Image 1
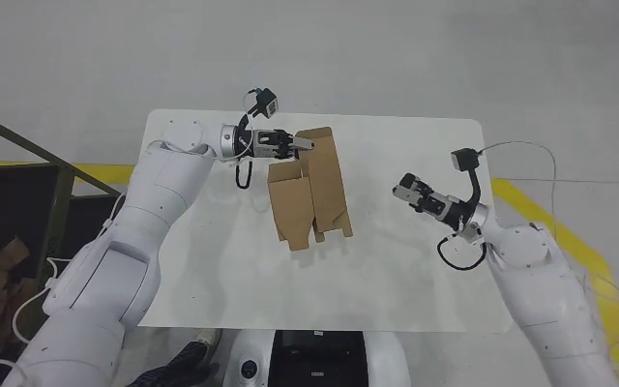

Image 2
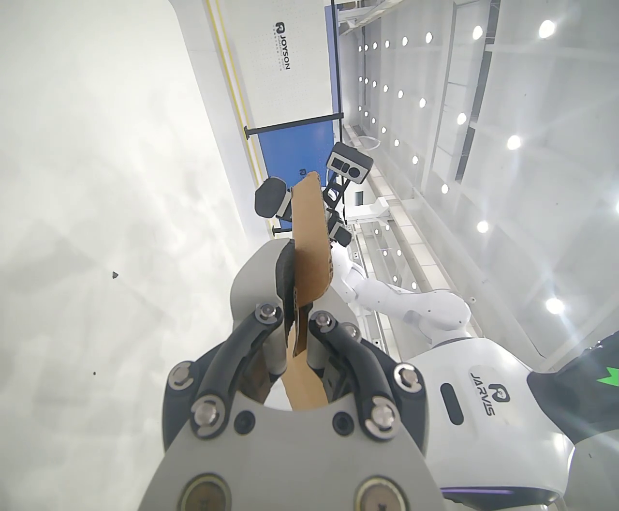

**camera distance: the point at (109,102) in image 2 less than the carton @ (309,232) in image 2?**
No

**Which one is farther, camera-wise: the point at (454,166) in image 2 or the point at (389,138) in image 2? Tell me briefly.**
The point at (389,138) in image 2 is more distant.

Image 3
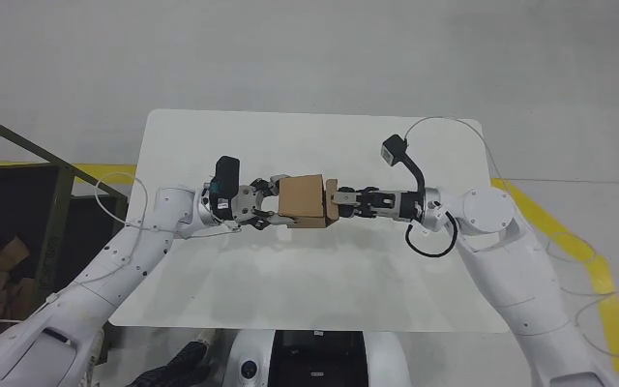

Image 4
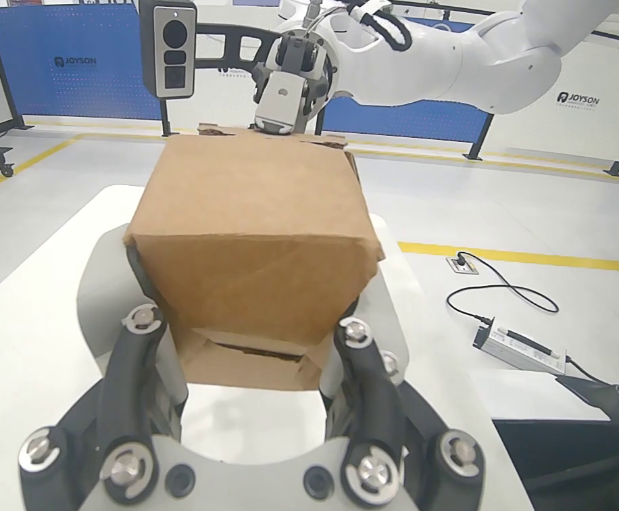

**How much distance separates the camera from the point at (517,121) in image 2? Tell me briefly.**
About 335 cm.

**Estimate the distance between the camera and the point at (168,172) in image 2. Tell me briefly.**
37 cm.

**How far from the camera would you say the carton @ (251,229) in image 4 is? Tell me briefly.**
The depth is 9 cm.

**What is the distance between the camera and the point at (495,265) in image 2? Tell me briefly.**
About 417 cm.

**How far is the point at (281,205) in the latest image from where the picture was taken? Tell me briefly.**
10 cm from the camera.

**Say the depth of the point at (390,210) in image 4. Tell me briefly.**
About 213 cm.

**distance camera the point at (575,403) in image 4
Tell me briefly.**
I'd estimate 69 cm.

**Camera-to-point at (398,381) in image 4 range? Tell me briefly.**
Around 9 cm.

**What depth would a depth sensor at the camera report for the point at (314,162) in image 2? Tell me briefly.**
About 291 cm.

